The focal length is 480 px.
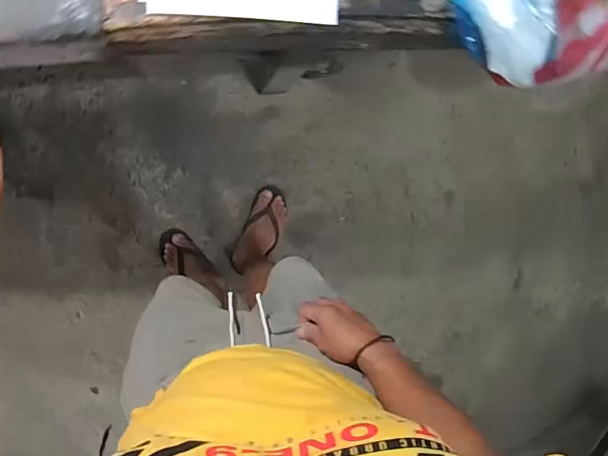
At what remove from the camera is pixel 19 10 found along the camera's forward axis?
44.4 centimetres

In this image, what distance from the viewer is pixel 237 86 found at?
126.4 cm

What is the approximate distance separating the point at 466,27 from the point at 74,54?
0.477 m

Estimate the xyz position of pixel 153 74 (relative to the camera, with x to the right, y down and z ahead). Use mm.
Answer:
(-404, -418, 1219)

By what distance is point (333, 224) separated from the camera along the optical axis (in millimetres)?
1383

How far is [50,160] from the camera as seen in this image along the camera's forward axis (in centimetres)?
117.2

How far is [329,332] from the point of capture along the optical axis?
0.625m

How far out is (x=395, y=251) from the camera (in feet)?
4.796

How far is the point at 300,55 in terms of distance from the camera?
1.269m

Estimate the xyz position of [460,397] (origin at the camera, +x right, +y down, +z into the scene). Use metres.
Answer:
(0.583, 0.609, 1.593)

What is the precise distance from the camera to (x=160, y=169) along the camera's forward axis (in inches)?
49.42

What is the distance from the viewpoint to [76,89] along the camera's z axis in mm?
1137

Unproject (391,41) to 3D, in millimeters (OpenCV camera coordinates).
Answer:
(119, -229, 575)
